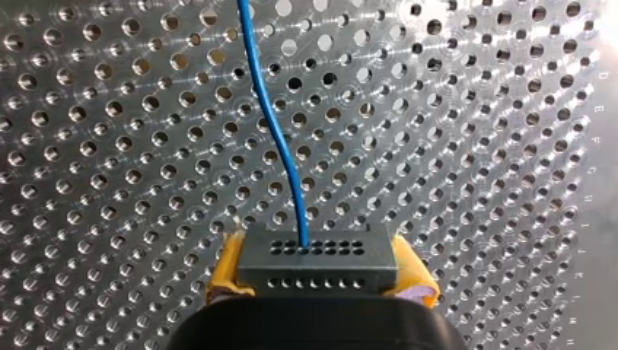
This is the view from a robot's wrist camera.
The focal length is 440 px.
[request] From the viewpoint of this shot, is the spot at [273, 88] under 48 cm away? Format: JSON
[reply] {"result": true}
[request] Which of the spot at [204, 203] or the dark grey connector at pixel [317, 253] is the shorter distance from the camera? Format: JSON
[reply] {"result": "dark grey connector at pixel [317, 253]"}
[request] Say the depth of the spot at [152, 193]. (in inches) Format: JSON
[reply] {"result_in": 10.3}
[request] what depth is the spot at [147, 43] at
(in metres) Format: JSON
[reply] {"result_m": 0.232}
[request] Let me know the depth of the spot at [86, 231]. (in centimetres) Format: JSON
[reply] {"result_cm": 26.7}
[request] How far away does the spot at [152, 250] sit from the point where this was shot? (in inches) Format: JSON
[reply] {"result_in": 10.8}
